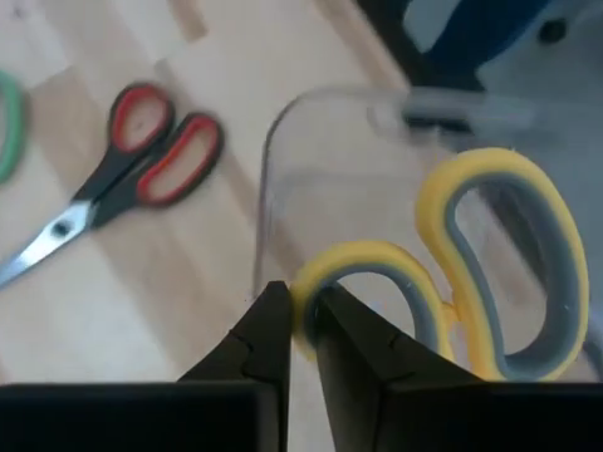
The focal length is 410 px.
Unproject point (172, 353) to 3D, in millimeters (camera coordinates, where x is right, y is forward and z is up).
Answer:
(-81, 249, -80)

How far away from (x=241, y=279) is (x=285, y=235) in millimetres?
40

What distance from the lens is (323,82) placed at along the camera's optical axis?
0.934ft

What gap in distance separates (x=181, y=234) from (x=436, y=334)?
0.195 meters

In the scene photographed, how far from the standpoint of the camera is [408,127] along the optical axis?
0.290m

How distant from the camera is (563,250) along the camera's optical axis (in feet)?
0.324

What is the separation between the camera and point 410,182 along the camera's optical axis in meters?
0.286

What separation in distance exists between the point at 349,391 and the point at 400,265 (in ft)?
0.113

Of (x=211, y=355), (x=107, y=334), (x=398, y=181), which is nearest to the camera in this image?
(x=211, y=355)

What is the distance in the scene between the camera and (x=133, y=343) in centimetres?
24.7

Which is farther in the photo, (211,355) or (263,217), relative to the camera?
(263,217)

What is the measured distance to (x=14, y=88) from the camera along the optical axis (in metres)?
0.251

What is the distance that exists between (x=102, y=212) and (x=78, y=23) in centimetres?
13.2

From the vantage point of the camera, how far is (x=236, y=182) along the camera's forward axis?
0.879 ft

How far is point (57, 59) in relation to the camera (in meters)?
0.259

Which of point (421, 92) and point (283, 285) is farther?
point (421, 92)

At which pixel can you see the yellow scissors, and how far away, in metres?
[480,283], 0.098 metres

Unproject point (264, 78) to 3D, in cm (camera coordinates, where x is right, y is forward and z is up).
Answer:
(-2.6, 27.8, 10.1)
